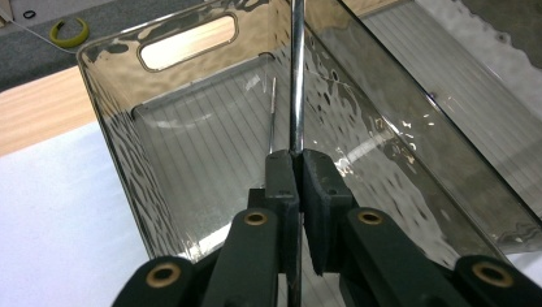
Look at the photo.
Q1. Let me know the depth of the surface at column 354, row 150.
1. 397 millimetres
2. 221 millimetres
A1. 2.

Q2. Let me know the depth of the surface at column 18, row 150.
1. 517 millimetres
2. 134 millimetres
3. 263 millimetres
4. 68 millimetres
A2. 3.

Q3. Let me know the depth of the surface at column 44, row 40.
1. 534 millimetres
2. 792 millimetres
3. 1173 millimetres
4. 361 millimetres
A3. 3.

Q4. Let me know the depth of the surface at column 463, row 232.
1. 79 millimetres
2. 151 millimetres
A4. 2.

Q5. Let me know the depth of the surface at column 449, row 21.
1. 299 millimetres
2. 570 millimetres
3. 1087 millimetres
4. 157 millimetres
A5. 1.

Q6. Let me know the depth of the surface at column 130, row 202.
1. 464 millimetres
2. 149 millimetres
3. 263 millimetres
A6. 2.

